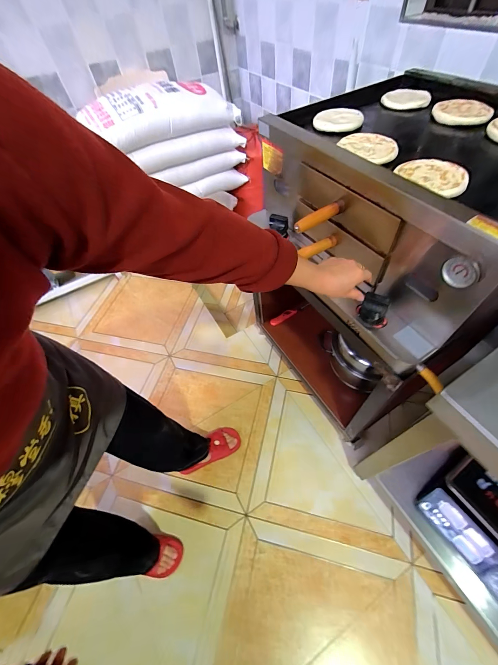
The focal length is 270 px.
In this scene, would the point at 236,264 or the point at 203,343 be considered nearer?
the point at 236,264

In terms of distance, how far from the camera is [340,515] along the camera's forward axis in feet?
3.066

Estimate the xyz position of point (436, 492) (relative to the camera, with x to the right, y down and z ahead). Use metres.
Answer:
(0.520, 0.443, 0.738)

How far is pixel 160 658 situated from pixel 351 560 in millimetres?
631

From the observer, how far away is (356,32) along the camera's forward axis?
1021 millimetres

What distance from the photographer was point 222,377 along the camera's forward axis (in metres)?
1.282

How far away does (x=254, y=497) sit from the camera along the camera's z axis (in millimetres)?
996

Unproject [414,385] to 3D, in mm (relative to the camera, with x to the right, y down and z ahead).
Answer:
(580, 183, 928)

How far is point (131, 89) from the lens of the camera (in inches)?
48.66

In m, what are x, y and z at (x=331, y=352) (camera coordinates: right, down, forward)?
(0.308, 0.073, 0.992)

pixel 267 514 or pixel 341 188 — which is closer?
pixel 341 188

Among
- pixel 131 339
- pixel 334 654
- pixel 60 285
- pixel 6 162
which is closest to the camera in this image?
pixel 6 162

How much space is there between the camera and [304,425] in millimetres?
1108

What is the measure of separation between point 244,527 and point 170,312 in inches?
41.73

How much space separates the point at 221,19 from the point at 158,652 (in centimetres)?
263.3

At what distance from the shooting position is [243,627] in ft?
2.680

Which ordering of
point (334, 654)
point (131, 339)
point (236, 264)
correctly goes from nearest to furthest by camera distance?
point (236, 264)
point (334, 654)
point (131, 339)

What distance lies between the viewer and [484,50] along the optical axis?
0.736 meters

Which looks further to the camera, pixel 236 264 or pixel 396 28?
pixel 396 28

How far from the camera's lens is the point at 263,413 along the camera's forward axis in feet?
3.723

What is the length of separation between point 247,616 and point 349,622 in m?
0.297

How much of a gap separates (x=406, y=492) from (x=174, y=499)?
2.596 feet

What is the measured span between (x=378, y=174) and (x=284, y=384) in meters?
0.905
